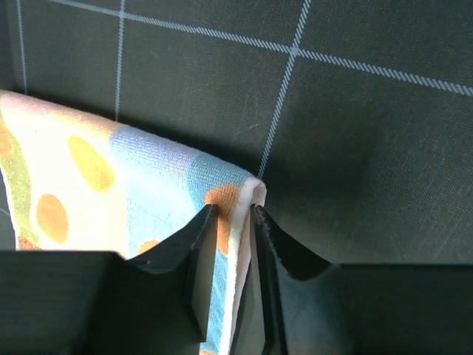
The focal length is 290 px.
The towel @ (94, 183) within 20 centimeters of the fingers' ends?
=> yes
